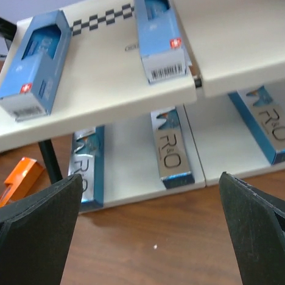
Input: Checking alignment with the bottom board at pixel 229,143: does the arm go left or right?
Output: right
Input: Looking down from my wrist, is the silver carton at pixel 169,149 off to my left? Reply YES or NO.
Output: NO
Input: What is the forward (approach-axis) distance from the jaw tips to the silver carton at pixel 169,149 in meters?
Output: 0.161 meters
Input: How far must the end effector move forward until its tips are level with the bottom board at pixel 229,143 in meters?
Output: 0.189 meters
